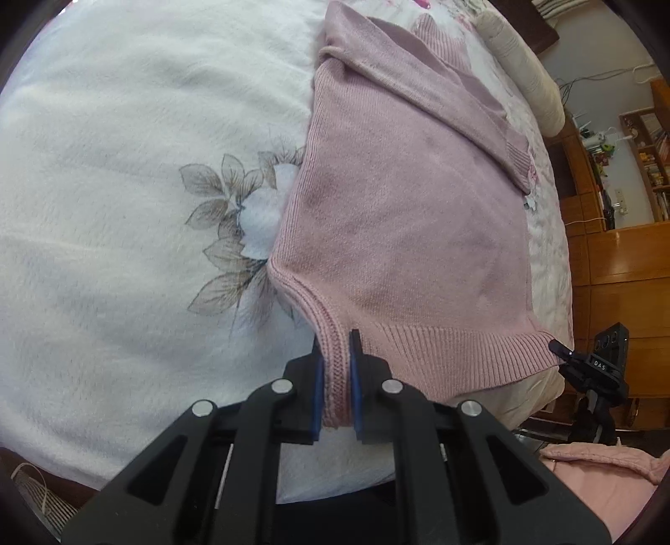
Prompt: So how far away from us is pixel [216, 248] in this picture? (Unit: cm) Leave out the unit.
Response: 15.0

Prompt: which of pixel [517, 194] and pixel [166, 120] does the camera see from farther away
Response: pixel [517, 194]

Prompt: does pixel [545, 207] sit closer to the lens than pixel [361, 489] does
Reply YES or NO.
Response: NO

